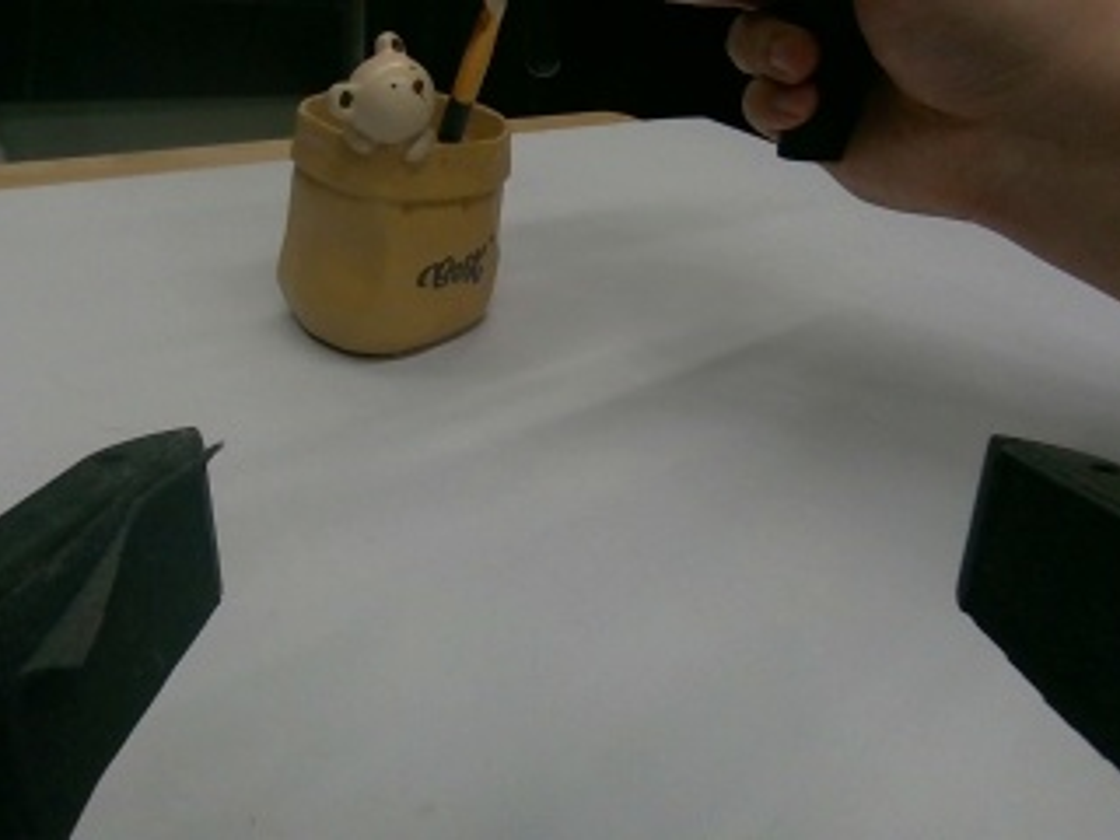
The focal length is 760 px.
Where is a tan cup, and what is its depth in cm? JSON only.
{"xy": [393, 246], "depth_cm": 25.6}
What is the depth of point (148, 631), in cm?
7.3
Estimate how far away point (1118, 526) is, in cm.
6.9
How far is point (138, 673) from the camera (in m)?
0.072
